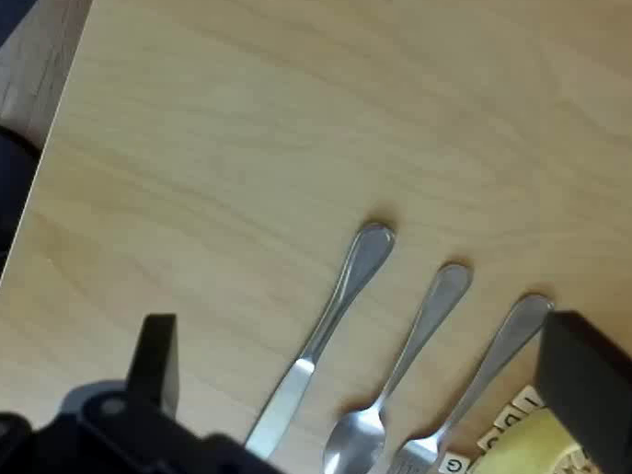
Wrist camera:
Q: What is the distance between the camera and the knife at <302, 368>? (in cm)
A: Estimated at 51.0 centimetres.
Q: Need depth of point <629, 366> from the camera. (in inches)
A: The camera is 5.4 inches from point <629, 366>.
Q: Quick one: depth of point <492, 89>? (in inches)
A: Somewhere near 17.4 inches.
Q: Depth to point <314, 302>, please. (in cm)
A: 49.5 centimetres.
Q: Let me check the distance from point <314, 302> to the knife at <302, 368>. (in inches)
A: Estimated: 2.2 inches.
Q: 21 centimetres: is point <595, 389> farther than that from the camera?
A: No
